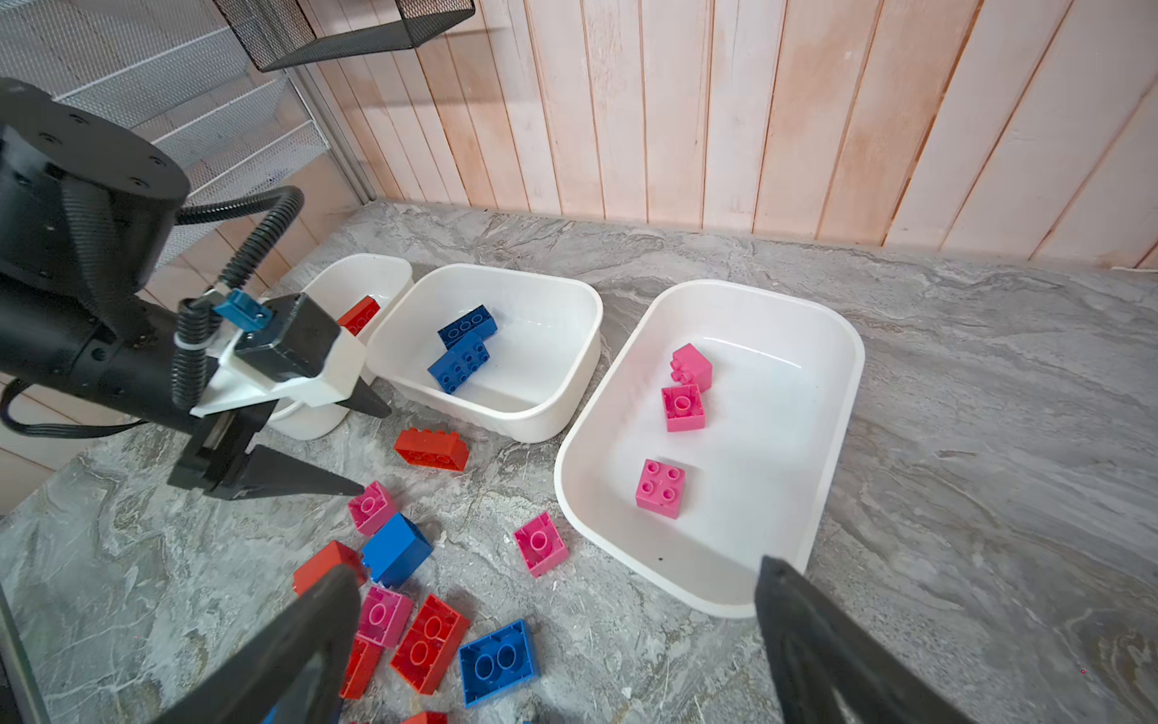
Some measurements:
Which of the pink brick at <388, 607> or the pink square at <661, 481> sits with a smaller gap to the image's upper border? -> The pink square.
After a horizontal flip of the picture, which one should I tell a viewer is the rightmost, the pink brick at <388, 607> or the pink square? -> The pink brick.
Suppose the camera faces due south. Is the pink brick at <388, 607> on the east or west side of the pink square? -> East.
